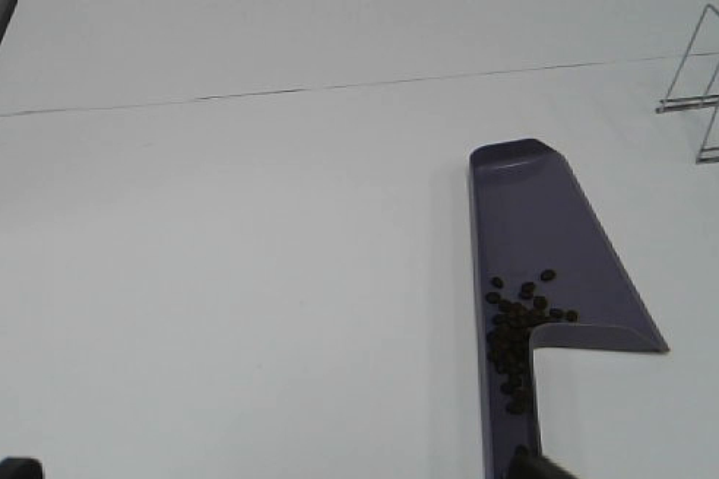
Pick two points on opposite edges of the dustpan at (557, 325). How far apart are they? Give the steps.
Physical span ~ 12.0 cm
Endpoints: (476, 330), (653, 320)
Span in the image = sqrt((653 - 476)**2 + (330 - 320)**2) = 177 px
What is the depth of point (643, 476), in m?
0.416
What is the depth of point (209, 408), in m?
0.463
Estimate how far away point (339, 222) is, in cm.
57.7
